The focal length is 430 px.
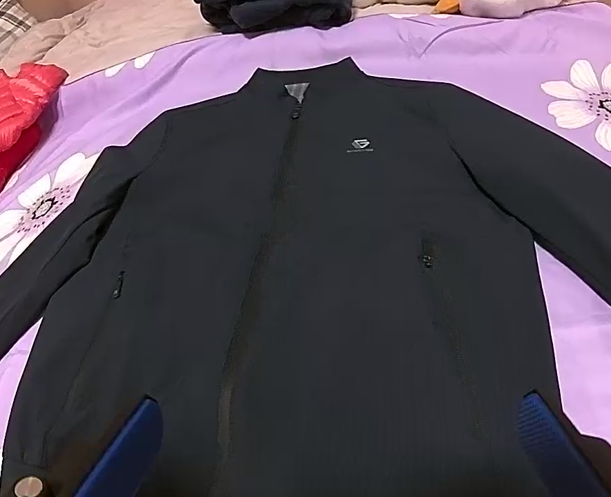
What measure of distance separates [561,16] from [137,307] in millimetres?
836

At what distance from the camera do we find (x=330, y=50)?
0.69 metres

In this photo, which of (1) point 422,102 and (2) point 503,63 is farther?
(2) point 503,63

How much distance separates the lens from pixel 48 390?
1.123ft

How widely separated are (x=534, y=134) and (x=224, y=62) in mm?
546

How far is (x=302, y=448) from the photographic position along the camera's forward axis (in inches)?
10.70

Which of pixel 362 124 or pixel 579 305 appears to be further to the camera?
pixel 362 124

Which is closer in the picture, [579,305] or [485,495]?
[485,495]

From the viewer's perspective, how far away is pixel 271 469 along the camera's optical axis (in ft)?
0.87

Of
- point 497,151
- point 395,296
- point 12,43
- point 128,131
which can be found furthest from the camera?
point 12,43

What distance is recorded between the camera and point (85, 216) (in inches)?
19.01

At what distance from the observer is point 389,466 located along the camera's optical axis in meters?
0.25

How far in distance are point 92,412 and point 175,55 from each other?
0.67 meters

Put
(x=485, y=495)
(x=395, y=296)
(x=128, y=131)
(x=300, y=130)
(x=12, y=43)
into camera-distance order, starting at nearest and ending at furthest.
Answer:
(x=485, y=495), (x=395, y=296), (x=300, y=130), (x=128, y=131), (x=12, y=43)

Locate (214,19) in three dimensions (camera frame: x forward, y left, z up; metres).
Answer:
(0.776, 0.196, 0.474)

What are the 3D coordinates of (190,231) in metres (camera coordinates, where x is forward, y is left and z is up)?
(0.451, 0.125, 0.019)

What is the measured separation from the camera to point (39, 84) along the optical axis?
74.7cm

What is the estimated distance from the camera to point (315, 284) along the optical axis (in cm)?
36.8

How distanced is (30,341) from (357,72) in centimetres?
58.5

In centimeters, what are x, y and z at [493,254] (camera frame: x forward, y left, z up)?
(35.3, -16.7, -0.4)

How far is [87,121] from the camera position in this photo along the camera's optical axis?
75.2 centimetres

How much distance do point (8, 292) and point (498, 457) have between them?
55.3 cm

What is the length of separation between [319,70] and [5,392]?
0.64 meters
